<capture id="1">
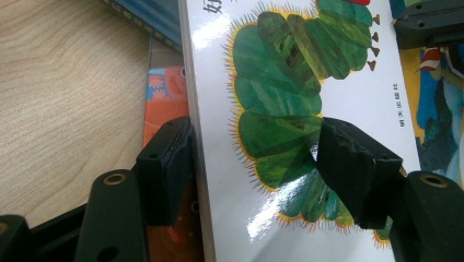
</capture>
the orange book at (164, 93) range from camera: 0.11m
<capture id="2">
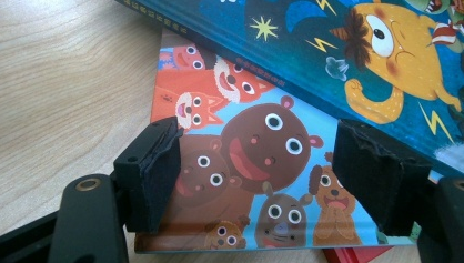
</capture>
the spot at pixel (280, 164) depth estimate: 0.12m
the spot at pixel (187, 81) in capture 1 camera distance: 0.09m
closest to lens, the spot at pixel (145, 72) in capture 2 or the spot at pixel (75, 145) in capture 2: the spot at pixel (75, 145) in capture 2
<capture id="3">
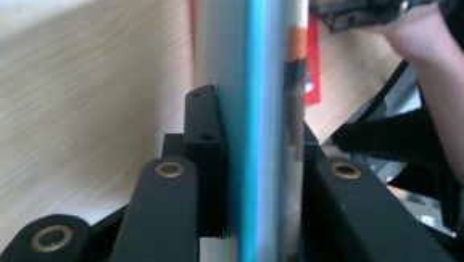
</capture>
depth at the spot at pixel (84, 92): 0.28m
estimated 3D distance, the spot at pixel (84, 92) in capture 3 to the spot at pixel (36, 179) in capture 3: 0.08m
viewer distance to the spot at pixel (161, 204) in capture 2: 0.08m
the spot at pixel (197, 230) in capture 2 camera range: 0.10m
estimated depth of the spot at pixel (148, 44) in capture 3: 0.31m
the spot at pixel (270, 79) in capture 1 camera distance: 0.09m
